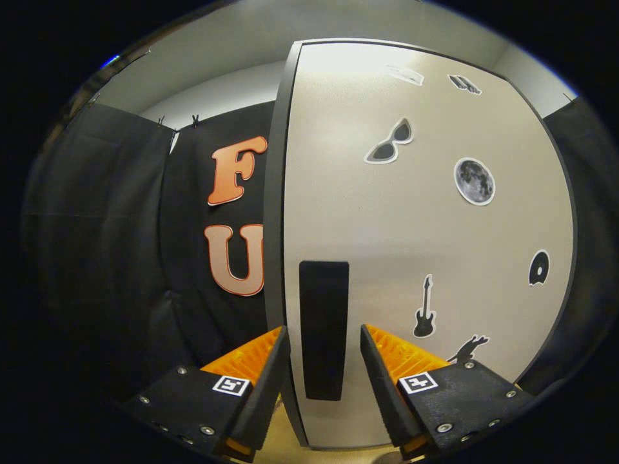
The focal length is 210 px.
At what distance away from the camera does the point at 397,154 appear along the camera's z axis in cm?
14.1

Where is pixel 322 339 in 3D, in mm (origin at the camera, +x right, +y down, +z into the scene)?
(9, 89, 135)

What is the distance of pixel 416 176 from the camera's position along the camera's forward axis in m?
0.138

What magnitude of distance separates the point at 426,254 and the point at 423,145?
9.9cm

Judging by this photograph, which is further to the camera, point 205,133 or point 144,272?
point 205,133

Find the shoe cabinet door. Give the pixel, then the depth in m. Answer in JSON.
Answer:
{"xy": [420, 244], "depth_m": 0.137}

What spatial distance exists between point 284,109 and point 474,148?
17.3 cm

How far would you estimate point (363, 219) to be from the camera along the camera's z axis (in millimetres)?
145

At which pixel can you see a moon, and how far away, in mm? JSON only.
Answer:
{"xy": [475, 182], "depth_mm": 126}

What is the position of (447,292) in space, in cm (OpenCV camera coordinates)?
(10.5, 5.3, 13.0)

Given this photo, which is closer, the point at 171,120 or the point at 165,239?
the point at 165,239

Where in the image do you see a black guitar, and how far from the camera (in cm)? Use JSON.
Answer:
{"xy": [424, 308], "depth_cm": 13.3}

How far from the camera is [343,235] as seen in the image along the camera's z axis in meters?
0.147

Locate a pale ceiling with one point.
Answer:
(227, 58)

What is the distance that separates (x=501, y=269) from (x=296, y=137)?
0.212m

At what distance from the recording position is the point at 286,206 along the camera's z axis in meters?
0.156

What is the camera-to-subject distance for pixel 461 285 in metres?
0.128

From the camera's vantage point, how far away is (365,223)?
0.145 meters

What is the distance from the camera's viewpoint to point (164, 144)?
85.4 centimetres

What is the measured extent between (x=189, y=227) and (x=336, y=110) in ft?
2.761

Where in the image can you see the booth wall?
[116,212]

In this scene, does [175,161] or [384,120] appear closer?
[384,120]
